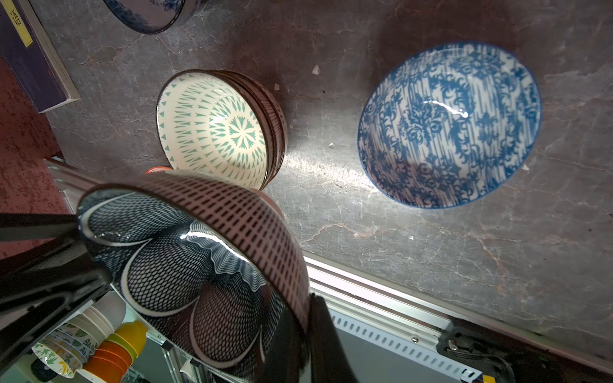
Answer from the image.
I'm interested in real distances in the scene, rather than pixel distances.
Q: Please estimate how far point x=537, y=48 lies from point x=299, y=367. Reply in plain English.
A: My estimate is 26.0 cm.
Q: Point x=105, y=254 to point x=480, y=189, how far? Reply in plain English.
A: 25.3 cm
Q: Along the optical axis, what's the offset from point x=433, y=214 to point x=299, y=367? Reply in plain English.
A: About -17.9 cm.
